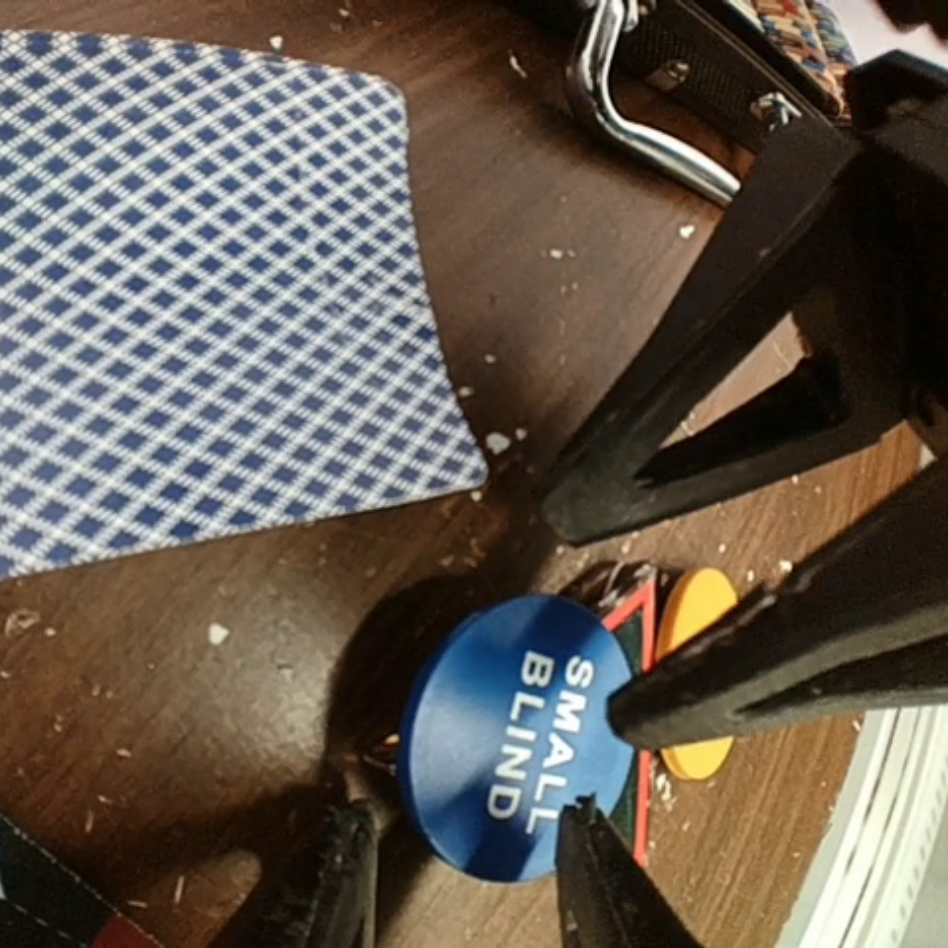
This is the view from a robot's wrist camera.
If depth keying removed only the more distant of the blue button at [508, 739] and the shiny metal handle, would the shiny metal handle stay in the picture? no
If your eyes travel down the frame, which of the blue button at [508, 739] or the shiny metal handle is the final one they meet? the blue button
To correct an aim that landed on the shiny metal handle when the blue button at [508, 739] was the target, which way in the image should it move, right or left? left
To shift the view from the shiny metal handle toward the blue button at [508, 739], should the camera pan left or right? left
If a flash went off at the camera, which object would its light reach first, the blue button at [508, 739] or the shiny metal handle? the blue button
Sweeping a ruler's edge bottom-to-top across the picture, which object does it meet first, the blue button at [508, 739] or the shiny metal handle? the blue button
